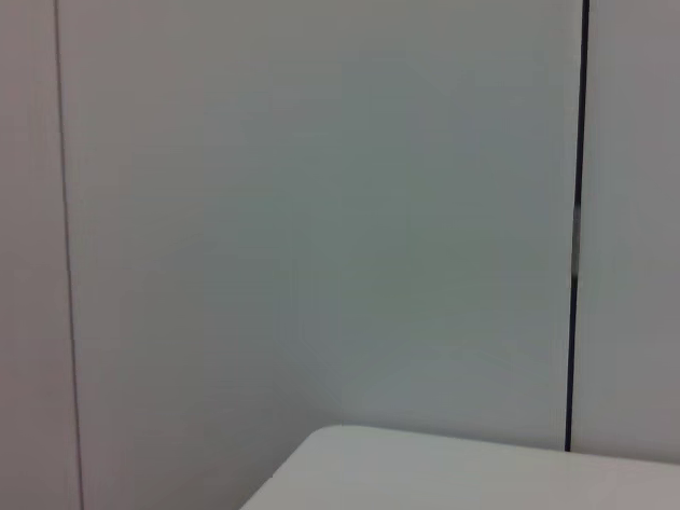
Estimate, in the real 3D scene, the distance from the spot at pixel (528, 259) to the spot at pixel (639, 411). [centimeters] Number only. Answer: 12
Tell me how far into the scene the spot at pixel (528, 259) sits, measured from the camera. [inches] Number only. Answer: 17
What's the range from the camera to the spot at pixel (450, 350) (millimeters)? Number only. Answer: 469
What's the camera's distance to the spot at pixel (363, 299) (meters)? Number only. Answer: 0.48
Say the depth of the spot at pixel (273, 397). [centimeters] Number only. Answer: 52
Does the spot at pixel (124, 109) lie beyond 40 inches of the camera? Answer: No
